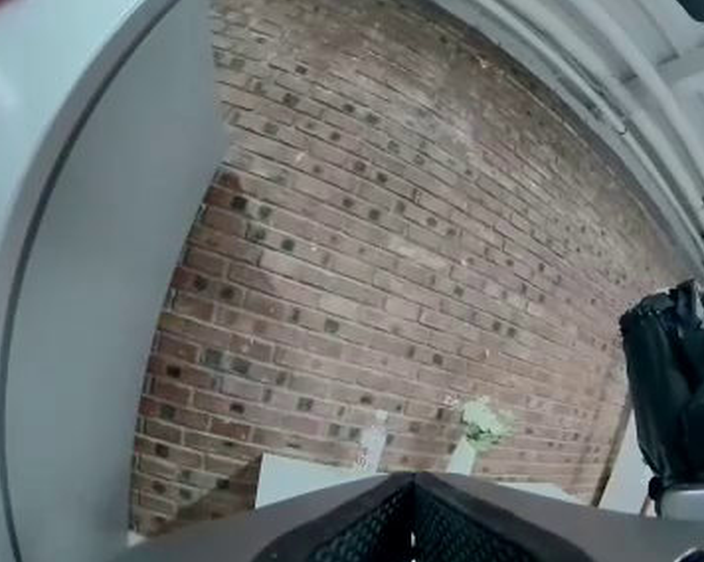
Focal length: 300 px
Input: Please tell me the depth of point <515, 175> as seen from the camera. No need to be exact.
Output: 1040 millimeters
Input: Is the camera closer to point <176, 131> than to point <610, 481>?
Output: yes
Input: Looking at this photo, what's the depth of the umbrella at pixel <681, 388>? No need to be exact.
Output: 118 millimeters
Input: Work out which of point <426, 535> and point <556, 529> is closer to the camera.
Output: point <556, 529>
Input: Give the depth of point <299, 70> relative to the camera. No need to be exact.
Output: 872 millimeters
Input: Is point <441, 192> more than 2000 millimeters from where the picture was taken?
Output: no
